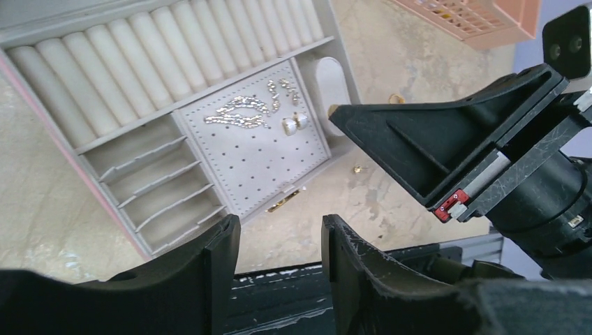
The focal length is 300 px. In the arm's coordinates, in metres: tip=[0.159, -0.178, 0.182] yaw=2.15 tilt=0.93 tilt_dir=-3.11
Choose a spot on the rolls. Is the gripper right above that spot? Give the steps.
Rolls: pixel (139, 63)
Going straight down, the gripper lands at: (217, 195)
Error right in the picture ≈ -0.049 m
Error up in the picture ≈ 0.091 m
Picture right, in the arm's axes = (cos(yaw), sin(yaw)) = (cos(2.15), sin(2.15)) = (-0.547, 0.837)
Picture up, in the arm's axes = (-sin(yaw), cos(yaw)) = (-0.837, -0.547)
Move = error right * picture right + error up * picture up = -0.049 * (-0.547, 0.837) + 0.091 * (-0.837, -0.547) = (-0.049, -0.091) m
New position = tip + move = (0.159, -0.178) + (-0.049, -0.091) = (0.110, -0.269) m
Length of the move = sqrt((-0.049)^2 + (-0.091)^2) = 0.103 m
Lined up (within 0.02 m)? 0.103 >= 0.02, so no
